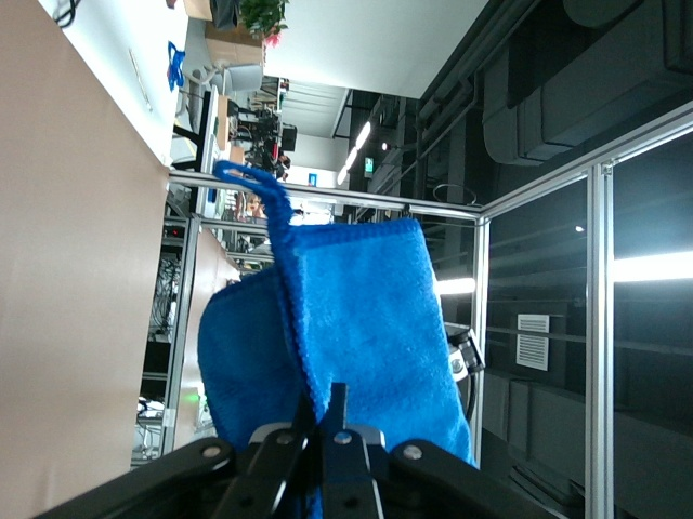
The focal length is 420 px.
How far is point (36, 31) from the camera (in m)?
0.649
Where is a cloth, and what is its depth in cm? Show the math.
Location: (344, 308)
Edges: (209, 303), (441, 318)
Size in pixels = √((441 - 209)² + (318 - 303)²) = 232 px
Actual size ≈ 10.1 cm
Distance = focal length · actual size / size in pixels = 420 · 10.1 / 232 = 18.3 cm
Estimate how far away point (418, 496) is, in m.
0.106
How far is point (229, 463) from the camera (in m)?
0.108
